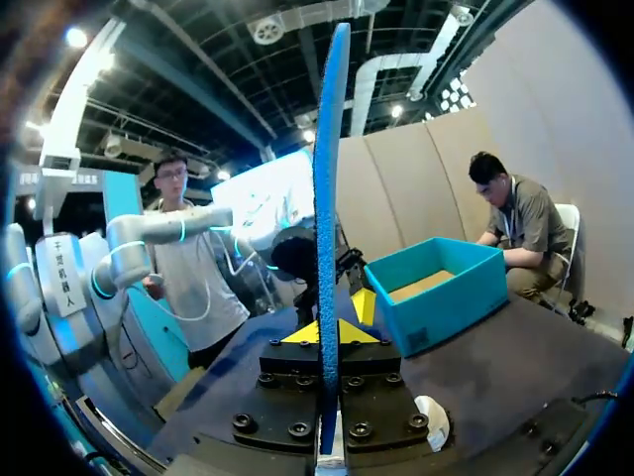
Query: Give an estimate of the distance between pixel (359, 101) and pixel (393, 171).
A: 18.6 feet
B: 12.1 feet
Result: B
Query: Say the depth of pixel (393, 171).
A: 1.8 feet
B: 3.5 feet
C: 13.9 feet
D: 7.0 feet
Result: D
Query: If I'm looking through this camera, how far away is pixel (203, 249)?
A: 2.8 feet
B: 1.9 feet
C: 3.9 feet
Result: A
Query: Does pixel (269, 144) or pixel (160, 227) sit farther from the camera?
A: pixel (160, 227)
B: pixel (269, 144)
Result: B
Query: How far into the scene is pixel (299, 127), counting from the camera?
A: 3.7 feet
B: 7.9 feet
C: 1.8 feet
D: 16.8 feet
Result: D
Query: What is the distance between the camera and pixel (264, 146)?
A: 16.7 feet
B: 24.1 feet
Result: A
Query: Report the depth value at pixel (359, 101).
A: 14.6 feet
B: 7.4 feet
C: 3.8 feet
Result: A
